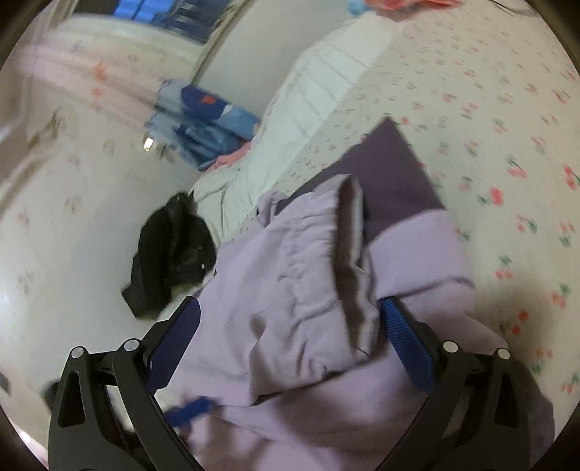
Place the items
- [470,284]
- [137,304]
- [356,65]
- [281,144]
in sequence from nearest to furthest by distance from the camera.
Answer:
1. [470,284]
2. [356,65]
3. [281,144]
4. [137,304]

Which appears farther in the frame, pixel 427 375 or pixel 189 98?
pixel 189 98

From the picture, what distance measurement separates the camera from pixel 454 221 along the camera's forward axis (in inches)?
5.46

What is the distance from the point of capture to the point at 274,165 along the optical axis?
56.5cm

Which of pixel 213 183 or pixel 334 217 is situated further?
pixel 213 183

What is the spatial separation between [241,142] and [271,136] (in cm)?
30.1

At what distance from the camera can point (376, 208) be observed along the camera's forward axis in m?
0.149

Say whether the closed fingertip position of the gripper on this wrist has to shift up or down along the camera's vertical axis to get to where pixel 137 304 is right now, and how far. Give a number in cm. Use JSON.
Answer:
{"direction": "down", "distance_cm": 27.3}

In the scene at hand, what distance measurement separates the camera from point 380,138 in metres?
0.172

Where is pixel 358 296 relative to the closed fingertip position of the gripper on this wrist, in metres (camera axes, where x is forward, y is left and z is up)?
(-0.014, -0.037, 0.002)

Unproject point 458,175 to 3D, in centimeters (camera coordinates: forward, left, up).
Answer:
(14.4, -14.3, 5.0)

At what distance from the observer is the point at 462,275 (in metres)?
0.095

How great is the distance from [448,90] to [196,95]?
843 millimetres

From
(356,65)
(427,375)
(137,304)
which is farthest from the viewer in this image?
(137,304)

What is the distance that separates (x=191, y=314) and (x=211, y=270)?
0.644 m

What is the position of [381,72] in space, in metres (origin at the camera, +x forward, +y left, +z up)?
(0.304, -0.169, 0.301)

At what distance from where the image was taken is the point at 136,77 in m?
0.578

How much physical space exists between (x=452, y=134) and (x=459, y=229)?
0.103 meters

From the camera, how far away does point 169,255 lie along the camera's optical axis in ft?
2.332

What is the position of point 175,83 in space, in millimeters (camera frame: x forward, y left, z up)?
(643, 450, 597)

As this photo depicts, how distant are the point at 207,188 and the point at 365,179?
792 millimetres

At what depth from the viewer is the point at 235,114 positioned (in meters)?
0.756

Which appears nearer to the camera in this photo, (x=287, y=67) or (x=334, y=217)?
(x=334, y=217)

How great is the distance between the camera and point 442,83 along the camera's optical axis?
17.4cm

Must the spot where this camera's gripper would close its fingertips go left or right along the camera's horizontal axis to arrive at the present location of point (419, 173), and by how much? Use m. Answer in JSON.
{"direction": "right", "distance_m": 0.096}

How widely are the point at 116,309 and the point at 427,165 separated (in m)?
1.170

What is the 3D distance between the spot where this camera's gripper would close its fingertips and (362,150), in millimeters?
137
